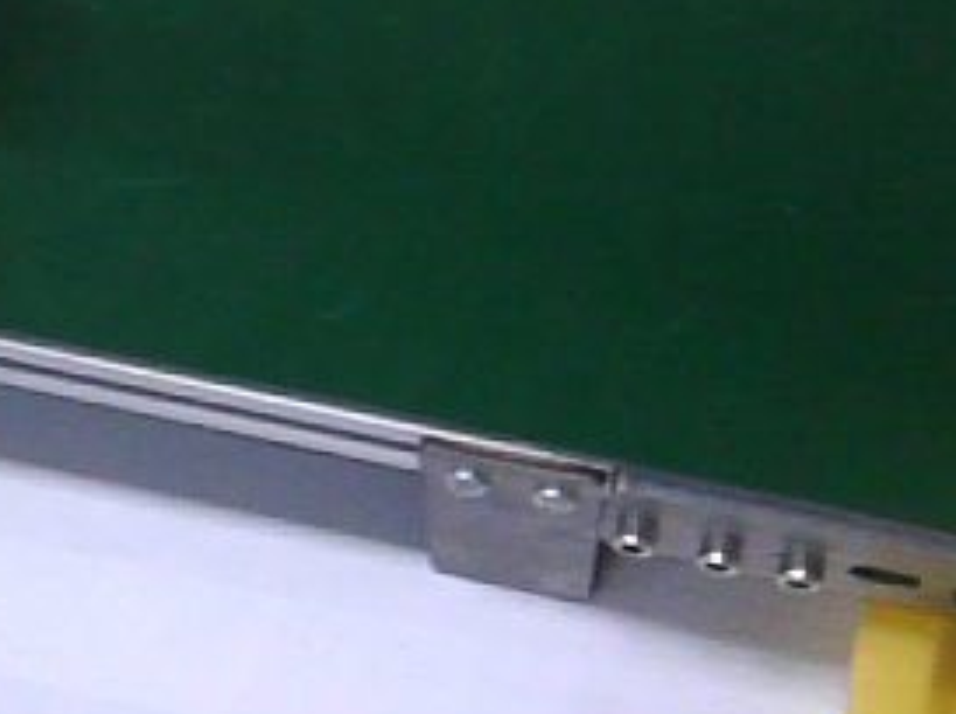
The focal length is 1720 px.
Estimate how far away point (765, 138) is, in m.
0.31
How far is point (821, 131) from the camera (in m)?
0.31
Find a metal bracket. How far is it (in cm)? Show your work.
Location: (509, 509)
Edges: (426, 500), (601, 535)
Size in the image = sqrt((601 - 426)^2 + (535 - 500)^2) = 178 px
Real size: about 3.3 cm
Depth = focal length * real size / size in the image = 1720 * 3.3 / 178 = 31.9 cm
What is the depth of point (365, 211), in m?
0.32
